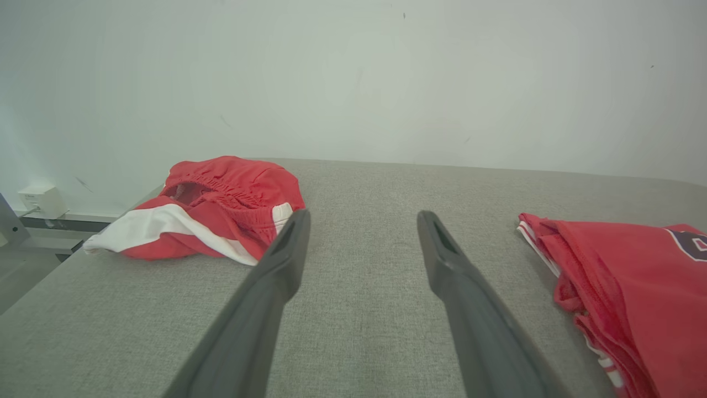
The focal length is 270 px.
spatial distance pixel (95, 246) to pixel (575, 56) (cm): 87.1
spatial distance pixel (596, 303) to pixel (395, 354) (cm): 16.3
spatial distance pixel (328, 147) to pixel (474, 103) (cm): 35.3
depth of pixel (248, 291) (cm): 7.1
depth reading for pixel (95, 246) (cm): 24.7
measured depth of pixel (474, 103) (cm): 60.7
pixel (395, 354) depth value (cm): 19.3
